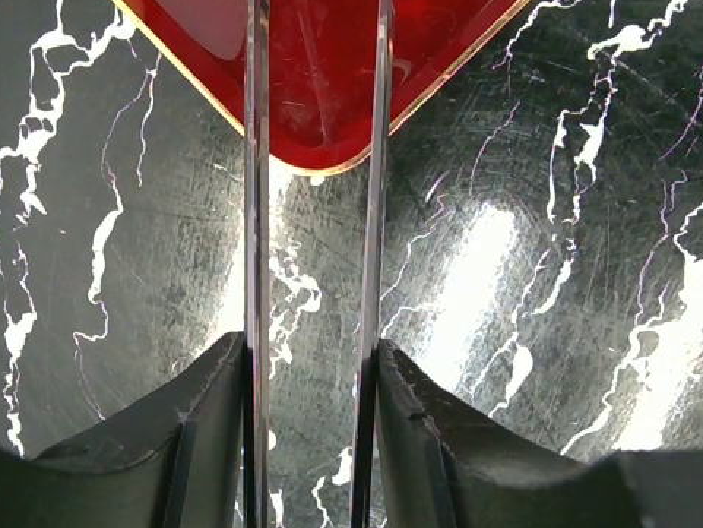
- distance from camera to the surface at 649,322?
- The camera is 10in from the surface at 649,322.
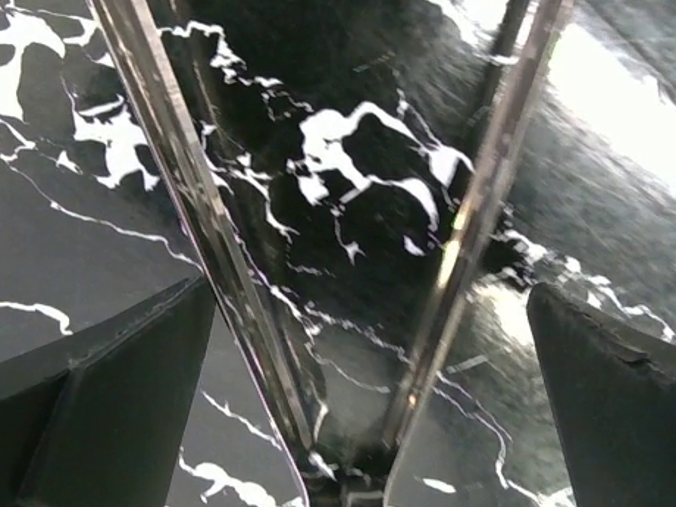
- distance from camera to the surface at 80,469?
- The camera is 4in from the surface at 80,469.
